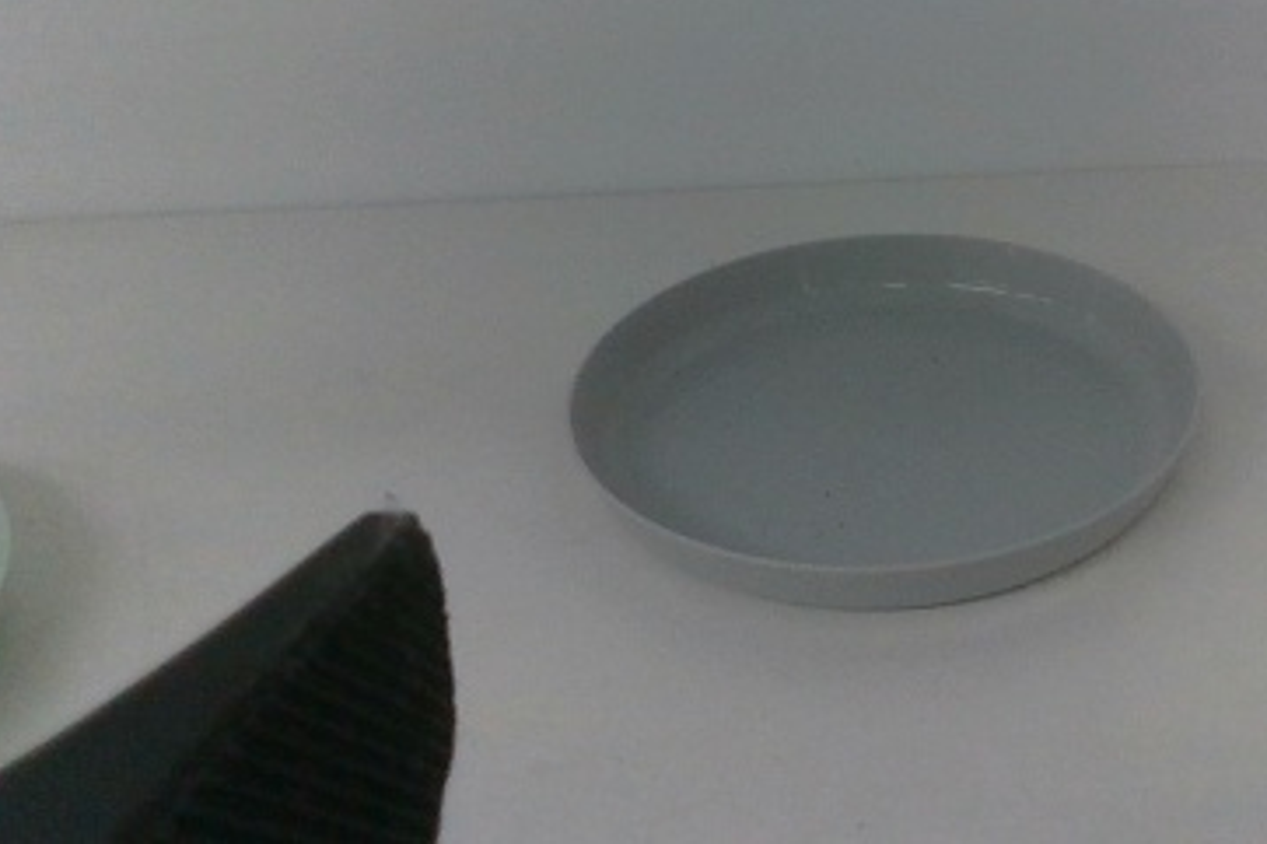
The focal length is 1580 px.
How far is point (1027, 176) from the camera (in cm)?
65.8
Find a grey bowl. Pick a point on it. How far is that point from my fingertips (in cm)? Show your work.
Where the fingertips would meet: pixel (932, 632), depth ≈ 11.9 cm
Grey bowl: pixel (887, 407), depth ≈ 49.2 cm
Ahead = object depth - fingertip depth = 49.2 - 11.9 = 37.3 cm
Right of the fingertips ≈ 0.7 cm
Down from the fingertips ≈ 3.0 cm
Distance = √(ahead² + right² + down²) = √(37.3² + 0.7² + 3.0²) = 37.4 cm
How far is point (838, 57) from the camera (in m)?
0.639
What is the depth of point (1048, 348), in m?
0.517
